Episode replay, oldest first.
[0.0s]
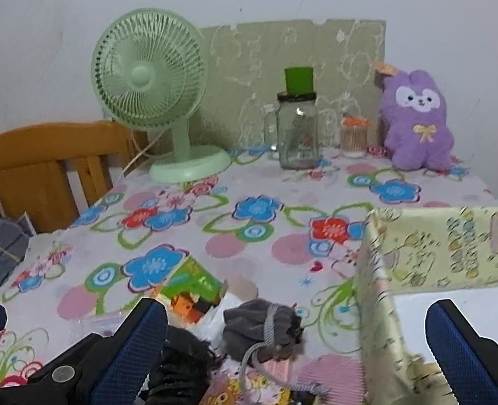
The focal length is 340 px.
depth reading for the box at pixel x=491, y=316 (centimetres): 23
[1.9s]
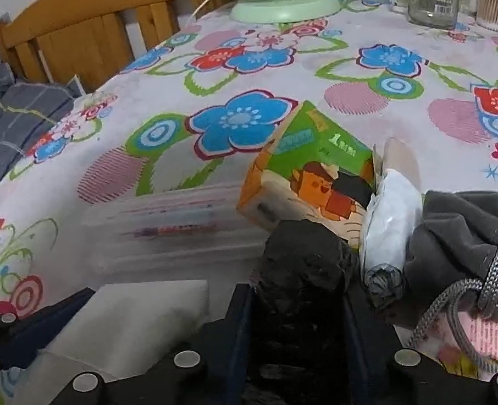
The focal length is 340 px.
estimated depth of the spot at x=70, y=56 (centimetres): 81
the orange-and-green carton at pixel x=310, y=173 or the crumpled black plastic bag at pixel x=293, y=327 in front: crumpled black plastic bag
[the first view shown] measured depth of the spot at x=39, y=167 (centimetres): 87
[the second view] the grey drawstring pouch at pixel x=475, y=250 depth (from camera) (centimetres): 10
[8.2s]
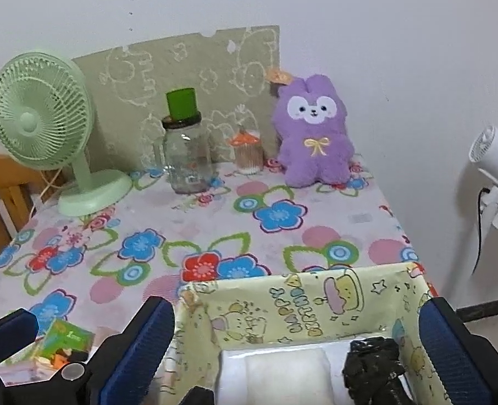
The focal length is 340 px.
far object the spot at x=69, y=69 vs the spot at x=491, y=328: spot at x=491, y=328
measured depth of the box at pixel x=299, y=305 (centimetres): 27
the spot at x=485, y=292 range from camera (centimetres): 95
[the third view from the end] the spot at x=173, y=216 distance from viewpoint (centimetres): 51
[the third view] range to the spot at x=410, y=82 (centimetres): 63
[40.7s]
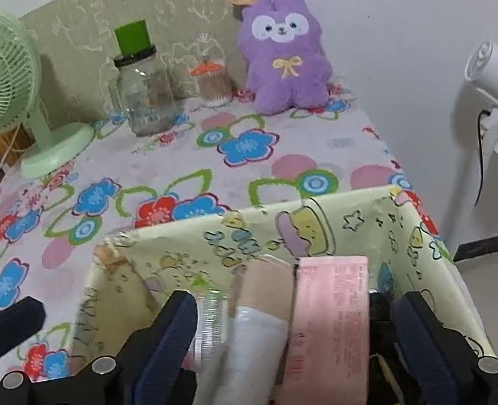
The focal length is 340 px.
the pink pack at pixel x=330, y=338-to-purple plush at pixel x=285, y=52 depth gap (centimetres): 33
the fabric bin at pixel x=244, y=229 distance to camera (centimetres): 20
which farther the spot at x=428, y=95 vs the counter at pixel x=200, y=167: spot at x=428, y=95
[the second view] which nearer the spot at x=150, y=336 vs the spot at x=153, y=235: spot at x=150, y=336
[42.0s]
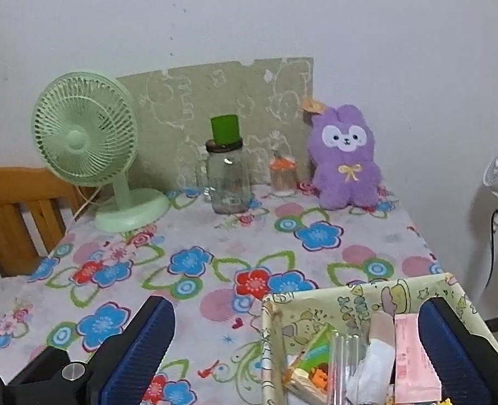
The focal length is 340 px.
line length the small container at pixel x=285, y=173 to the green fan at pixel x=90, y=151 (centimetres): 38
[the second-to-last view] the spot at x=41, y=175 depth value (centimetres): 53
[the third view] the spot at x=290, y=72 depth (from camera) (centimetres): 64
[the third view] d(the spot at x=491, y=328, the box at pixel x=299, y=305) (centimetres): 119
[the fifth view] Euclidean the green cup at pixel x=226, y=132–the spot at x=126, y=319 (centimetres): 36
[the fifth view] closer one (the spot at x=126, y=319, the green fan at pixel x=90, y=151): spot at x=126, y=319
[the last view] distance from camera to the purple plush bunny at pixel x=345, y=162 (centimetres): 62
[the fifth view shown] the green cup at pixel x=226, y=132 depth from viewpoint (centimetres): 60
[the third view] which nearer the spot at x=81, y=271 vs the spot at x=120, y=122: spot at x=81, y=271
